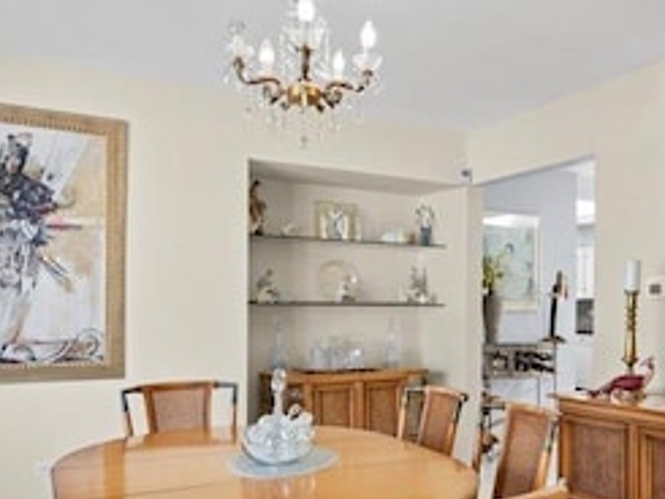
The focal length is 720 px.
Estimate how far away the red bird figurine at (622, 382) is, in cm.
347.7
